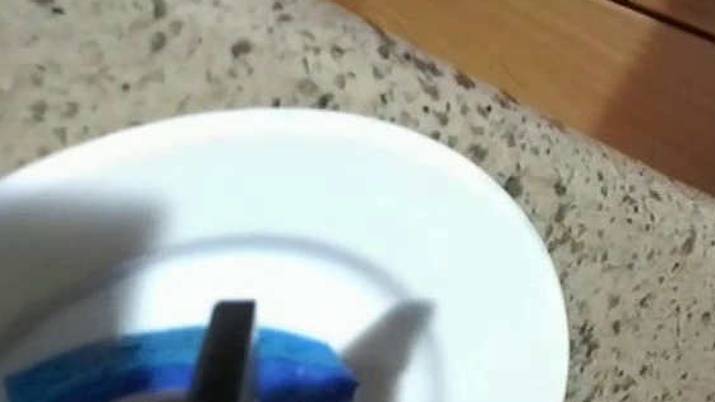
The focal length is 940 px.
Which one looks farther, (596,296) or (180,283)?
(596,296)

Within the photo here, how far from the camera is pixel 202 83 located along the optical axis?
204 mm

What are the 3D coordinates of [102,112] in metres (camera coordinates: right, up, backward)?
(-0.053, 0.018, -0.196)

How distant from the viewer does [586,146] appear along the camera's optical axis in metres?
0.285

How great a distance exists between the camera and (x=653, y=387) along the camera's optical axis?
346mm

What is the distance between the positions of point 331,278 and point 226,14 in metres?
0.073

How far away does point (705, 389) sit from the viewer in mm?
364

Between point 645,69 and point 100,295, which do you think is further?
point 645,69

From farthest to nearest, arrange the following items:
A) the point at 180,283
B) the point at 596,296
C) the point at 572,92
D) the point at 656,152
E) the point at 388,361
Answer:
1. the point at 572,92
2. the point at 656,152
3. the point at 596,296
4. the point at 388,361
5. the point at 180,283

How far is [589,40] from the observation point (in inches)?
19.07

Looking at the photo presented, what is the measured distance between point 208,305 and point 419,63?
81 millimetres

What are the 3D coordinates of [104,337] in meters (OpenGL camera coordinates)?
(-0.059, -0.032, -0.216)

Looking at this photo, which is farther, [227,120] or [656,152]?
[656,152]

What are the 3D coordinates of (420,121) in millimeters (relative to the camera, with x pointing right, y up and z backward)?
(16, 20, -240)

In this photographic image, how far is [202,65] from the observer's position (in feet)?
0.663

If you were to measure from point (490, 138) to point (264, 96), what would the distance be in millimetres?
71

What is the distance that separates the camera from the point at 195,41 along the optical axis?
19.9 centimetres

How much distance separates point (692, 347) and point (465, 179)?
163 mm

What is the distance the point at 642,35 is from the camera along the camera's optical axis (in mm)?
458

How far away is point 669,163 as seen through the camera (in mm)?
424

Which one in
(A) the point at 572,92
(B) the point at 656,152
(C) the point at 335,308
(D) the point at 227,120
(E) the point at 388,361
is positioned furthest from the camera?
(A) the point at 572,92

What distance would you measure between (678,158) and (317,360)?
245 mm

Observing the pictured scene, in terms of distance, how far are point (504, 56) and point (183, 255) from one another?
0.354m
